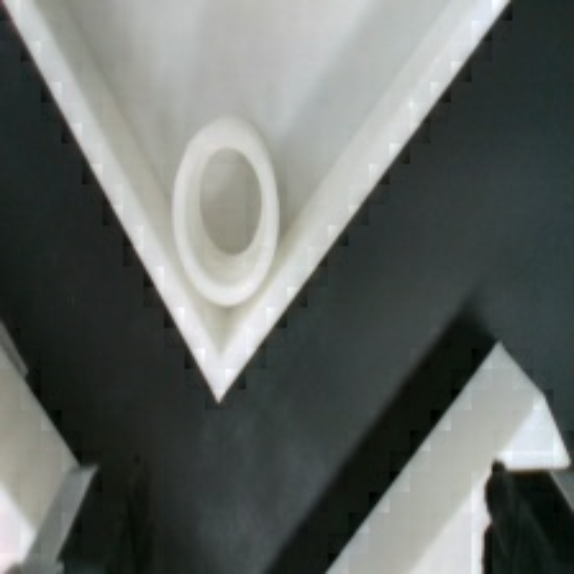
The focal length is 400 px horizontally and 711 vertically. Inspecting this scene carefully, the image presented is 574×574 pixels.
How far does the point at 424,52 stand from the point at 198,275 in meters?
0.09

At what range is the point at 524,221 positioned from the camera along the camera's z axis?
0.534 feet

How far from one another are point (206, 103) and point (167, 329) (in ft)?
0.17

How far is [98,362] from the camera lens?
15.9cm

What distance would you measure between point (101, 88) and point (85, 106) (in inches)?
0.72

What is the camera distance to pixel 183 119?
0.15 metres

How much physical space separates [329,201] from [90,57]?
86 millimetres

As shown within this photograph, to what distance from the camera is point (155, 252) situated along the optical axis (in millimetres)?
125

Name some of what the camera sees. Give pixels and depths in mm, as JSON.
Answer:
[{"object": "round socket", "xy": [226, 211], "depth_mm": 152}]

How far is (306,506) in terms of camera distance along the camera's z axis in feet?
0.57

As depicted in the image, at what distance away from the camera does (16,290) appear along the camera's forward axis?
15.2 cm

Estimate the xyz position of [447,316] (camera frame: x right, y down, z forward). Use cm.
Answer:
(6.4, 0.8, 16.6)

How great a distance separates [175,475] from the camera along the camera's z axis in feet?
0.55

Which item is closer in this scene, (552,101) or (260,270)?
(260,270)

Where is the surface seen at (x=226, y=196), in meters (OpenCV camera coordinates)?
(-0.024, -0.018, 0.151)

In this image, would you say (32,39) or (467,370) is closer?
(32,39)

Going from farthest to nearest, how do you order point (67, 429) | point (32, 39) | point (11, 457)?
point (67, 429) → point (11, 457) → point (32, 39)

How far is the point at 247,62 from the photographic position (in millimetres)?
144
